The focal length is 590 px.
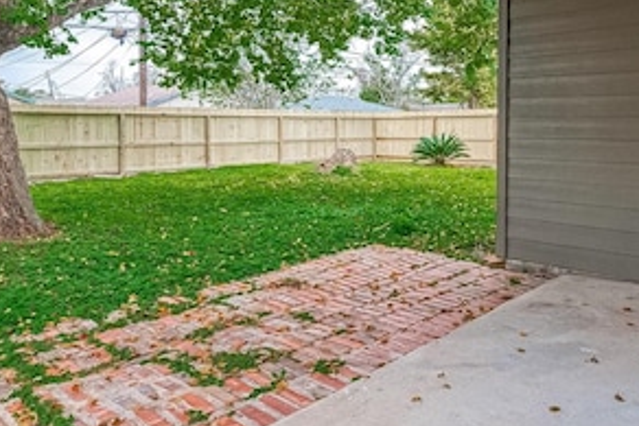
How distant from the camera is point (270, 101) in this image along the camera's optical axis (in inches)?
1010

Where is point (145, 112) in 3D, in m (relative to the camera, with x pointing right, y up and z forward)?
(-3.08, 1.94, 11.31)

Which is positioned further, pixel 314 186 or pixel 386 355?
pixel 314 186

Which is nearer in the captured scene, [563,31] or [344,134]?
[563,31]

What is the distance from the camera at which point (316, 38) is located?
726 cm

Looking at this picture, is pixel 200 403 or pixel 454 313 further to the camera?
pixel 454 313

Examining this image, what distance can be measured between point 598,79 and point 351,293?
2.36m

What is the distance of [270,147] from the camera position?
13376mm

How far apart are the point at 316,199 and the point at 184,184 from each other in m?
2.61

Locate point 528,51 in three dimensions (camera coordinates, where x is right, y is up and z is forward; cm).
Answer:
(169, 130, 439)

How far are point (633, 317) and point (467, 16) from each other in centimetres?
669

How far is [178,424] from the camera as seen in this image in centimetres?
260

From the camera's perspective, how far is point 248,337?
3481 mm

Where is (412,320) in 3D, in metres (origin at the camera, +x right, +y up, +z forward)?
(0.58, -0.62, 3.61)

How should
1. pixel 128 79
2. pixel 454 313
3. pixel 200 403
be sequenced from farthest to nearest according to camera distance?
pixel 128 79, pixel 454 313, pixel 200 403

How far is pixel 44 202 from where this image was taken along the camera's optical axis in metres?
8.22

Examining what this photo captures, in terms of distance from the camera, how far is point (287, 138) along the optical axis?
13625 mm

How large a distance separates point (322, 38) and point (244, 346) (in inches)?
193

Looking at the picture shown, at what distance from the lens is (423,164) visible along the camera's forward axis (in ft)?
41.8

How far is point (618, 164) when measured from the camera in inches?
156

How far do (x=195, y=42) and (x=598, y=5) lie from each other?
197 inches

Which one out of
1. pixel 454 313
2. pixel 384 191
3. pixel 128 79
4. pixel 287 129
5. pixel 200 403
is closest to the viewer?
pixel 200 403

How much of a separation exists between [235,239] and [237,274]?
1.18m
